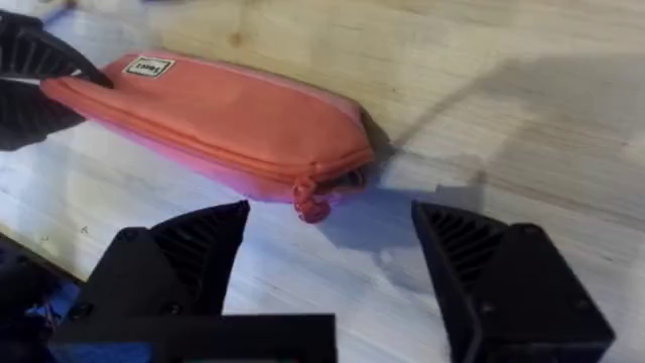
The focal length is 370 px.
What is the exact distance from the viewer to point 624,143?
0.20m

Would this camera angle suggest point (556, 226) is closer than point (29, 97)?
Yes

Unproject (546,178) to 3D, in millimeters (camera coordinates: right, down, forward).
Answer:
(131, 2, 219)

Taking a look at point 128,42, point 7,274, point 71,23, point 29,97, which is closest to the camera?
point 29,97

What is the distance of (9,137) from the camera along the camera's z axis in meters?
0.24

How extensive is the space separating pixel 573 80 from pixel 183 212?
314 mm

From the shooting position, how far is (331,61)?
25.9 cm

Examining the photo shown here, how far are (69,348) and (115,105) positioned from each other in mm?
163

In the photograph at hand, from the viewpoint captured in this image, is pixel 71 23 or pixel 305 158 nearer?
pixel 305 158

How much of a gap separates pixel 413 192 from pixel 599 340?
159mm

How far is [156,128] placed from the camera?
21.2 centimetres

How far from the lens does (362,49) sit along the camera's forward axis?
24.9 cm

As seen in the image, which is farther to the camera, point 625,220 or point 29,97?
point 29,97

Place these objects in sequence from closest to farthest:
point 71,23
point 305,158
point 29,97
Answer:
1. point 305,158
2. point 29,97
3. point 71,23

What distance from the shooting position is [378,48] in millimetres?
245

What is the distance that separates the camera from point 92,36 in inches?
13.65

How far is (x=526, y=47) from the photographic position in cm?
21.2

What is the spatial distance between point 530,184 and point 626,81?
0.235ft

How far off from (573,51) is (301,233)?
0.21 meters

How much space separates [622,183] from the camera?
0.20 m

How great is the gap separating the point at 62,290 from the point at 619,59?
548mm

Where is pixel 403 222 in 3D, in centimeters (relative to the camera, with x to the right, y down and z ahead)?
(5.4, 3.3, 25.9)

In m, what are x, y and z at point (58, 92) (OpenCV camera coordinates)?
(-0.172, -0.054, 0.237)
